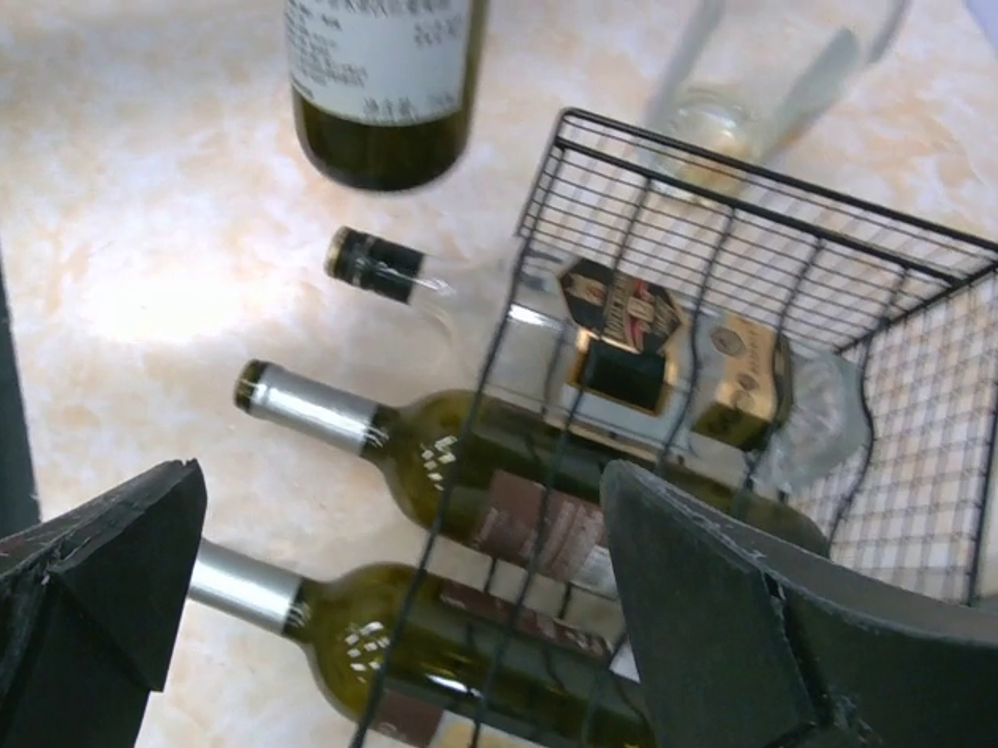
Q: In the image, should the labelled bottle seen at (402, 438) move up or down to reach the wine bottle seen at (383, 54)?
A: up
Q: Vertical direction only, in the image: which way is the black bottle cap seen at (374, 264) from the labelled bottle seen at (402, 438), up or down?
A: up
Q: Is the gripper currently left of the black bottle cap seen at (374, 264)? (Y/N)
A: N
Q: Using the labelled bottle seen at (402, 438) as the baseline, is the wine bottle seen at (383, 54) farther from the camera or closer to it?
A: closer
